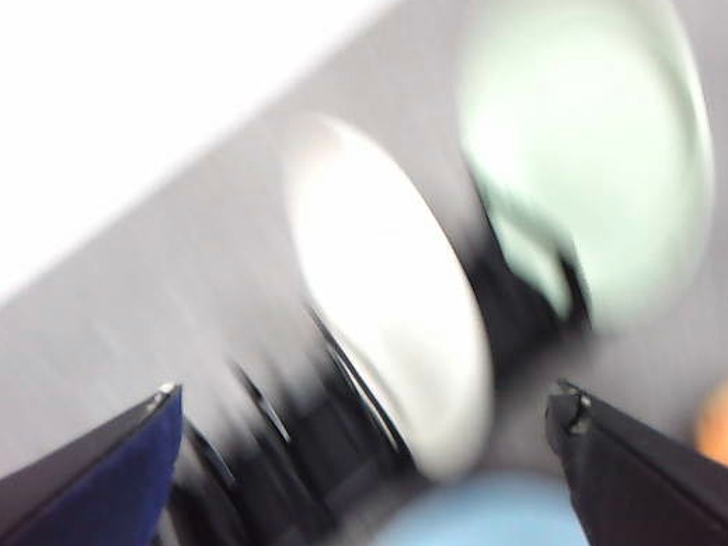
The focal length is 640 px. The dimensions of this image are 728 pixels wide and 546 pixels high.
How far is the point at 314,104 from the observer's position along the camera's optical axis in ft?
2.375

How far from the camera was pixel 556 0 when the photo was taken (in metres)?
0.419

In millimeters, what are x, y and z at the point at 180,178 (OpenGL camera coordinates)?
(-215, 110, -749)

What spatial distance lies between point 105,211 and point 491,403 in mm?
540

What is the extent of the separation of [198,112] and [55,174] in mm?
184

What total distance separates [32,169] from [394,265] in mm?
526

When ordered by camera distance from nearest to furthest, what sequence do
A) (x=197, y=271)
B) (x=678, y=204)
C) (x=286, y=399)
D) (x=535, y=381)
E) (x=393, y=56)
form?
(x=678, y=204), (x=535, y=381), (x=286, y=399), (x=197, y=271), (x=393, y=56)

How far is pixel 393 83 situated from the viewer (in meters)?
0.689

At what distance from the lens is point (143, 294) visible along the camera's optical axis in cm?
66.0

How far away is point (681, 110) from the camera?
1.191ft

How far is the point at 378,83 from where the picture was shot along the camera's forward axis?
70.0 centimetres

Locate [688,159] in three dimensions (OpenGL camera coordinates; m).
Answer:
(0.183, 0.064, -0.362)

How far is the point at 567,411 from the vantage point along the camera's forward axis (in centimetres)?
10.8

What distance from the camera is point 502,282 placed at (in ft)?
1.528

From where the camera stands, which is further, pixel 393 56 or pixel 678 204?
pixel 393 56

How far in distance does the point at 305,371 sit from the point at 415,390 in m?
0.127

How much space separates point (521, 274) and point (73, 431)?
1.390 ft

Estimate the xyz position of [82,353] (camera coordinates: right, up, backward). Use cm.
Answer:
(-28.3, -8.0, -64.3)

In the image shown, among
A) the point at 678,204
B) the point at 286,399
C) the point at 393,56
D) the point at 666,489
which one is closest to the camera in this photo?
the point at 666,489

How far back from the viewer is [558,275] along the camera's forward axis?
17.39 inches

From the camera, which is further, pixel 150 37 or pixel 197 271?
pixel 150 37

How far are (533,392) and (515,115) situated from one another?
201 millimetres

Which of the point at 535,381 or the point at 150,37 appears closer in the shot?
the point at 535,381
